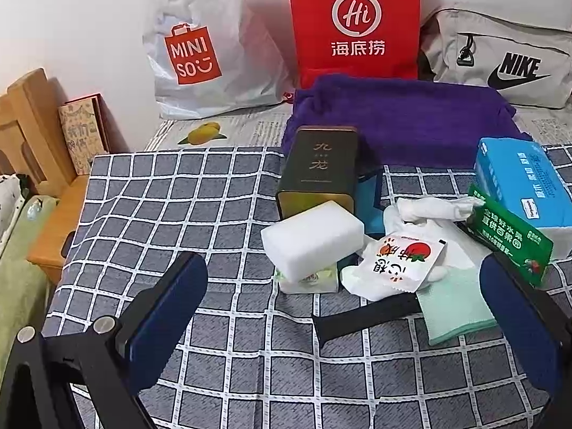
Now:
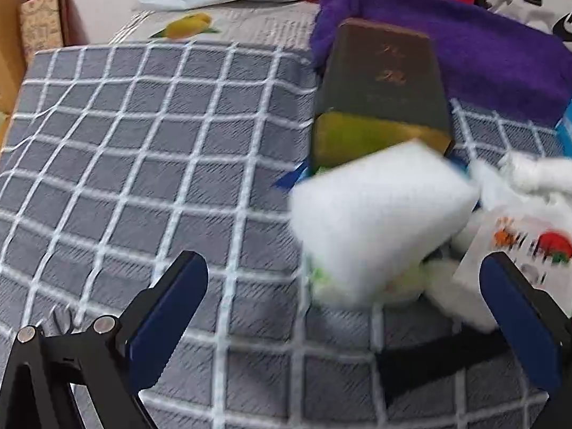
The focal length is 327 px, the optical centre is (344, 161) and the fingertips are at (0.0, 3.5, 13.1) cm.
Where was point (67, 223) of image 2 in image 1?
[142, 264]
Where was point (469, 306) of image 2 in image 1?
[362, 289]
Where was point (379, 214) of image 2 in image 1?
[302, 241]
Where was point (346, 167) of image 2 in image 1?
[288, 220]
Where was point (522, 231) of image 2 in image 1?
[396, 245]
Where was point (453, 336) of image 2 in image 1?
[361, 307]
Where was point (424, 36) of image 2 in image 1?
[350, 129]
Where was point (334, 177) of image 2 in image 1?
[282, 226]
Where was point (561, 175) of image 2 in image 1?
[428, 209]
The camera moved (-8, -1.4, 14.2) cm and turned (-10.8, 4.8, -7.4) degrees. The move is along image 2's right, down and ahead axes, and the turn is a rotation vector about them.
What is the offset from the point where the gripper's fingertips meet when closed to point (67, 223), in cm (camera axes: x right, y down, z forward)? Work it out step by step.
Match in image 1: (142, 264)
Lens distortion: too large to triangulate
Estimated depth ≈ 15.4 cm
Right of the camera ≈ -18.2 cm
Down from the camera ≈ 4.0 cm
From the fingertips = (right, down, depth) − fingertips = (-18.2, 4.0, 15.4) − (0.0, 3.5, 13.1) = (-18.2, 0.5, 2.3) cm
Between the fingers? no
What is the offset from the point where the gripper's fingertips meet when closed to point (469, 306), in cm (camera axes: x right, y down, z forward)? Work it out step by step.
Match in image 1: (362, 289)
Lens distortion: too large to triangulate
Estimated depth ≈ 13.9 cm
Right of the camera ≈ 6.1 cm
Down from the camera ≈ 7.0 cm
From the fingertips = (right, down, depth) − fingertips = (6.1, 7.0, 13.9) − (0.0, 3.5, 13.1) = (6.1, 3.5, 0.8) cm
Between the fingers? no
